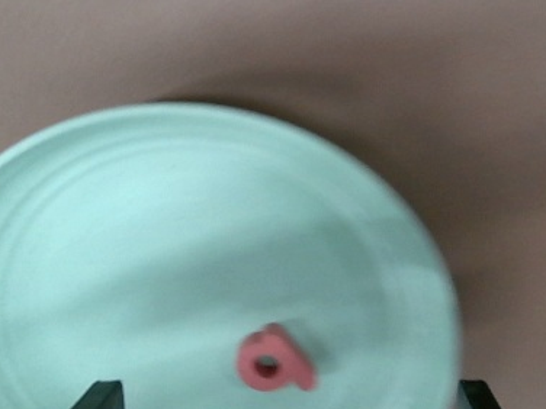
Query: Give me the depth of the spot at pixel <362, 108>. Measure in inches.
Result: Relative to the camera, the spot at pixel <362, 108> sits at a depth of 8.0 inches.
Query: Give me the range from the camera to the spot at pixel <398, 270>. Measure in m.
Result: The distance between the lens and the spot at pixel <398, 270> is 0.209 metres.
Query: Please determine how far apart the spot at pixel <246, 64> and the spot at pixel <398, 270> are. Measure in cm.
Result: A string stretched from the spot at pixel <246, 64> to the spot at pixel <398, 270> would measure 9.4 centimetres.
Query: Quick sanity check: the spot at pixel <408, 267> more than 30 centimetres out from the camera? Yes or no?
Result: no
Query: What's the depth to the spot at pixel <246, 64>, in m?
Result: The spot at pixel <246, 64> lies at roughly 0.199 metres from the camera.
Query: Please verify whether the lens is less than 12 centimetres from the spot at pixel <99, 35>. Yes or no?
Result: no
